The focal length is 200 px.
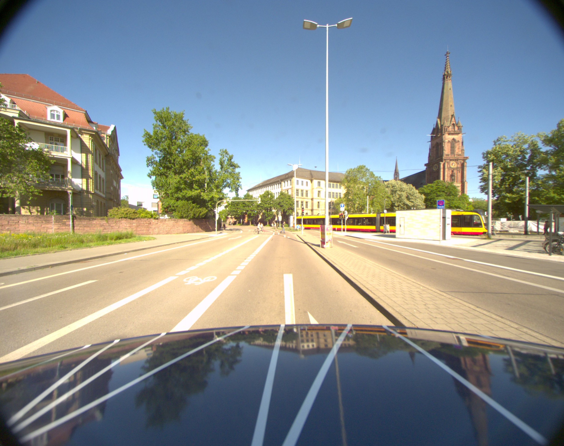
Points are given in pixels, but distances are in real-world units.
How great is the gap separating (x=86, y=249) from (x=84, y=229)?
12358mm

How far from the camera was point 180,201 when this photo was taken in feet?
103

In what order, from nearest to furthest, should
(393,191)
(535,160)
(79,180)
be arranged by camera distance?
(79,180), (535,160), (393,191)

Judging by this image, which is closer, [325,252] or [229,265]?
[229,265]

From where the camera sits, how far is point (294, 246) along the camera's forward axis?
46.8ft

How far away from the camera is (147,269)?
304 inches

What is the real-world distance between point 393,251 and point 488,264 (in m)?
4.11

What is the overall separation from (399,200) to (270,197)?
45.1 meters

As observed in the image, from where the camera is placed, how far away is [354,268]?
657 centimetres

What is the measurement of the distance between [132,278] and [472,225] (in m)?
33.0

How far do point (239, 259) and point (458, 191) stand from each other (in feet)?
336

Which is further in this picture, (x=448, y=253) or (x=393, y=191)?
(x=393, y=191)

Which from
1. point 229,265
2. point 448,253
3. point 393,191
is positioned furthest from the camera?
point 393,191

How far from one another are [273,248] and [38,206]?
3568 cm

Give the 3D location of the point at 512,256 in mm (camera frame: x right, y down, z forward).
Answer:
(11421, 1547, 9883)

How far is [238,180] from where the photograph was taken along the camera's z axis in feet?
127

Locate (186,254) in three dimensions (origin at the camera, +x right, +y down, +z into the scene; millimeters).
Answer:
(-5669, 1703, 11579)

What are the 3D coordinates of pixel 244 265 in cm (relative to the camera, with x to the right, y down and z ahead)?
(-157, 164, 809)

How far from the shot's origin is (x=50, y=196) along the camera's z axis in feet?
90.5

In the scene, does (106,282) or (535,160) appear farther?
(535,160)

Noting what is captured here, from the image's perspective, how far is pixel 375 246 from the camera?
547 inches

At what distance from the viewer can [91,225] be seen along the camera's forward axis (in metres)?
21.2

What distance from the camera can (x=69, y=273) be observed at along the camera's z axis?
7.43m
